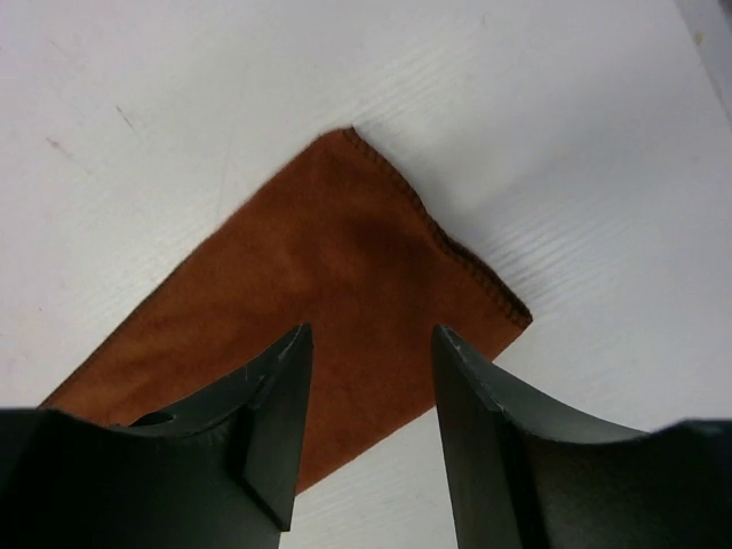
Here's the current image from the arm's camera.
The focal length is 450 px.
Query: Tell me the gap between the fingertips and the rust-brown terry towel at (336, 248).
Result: I'd put it at 8.2cm.
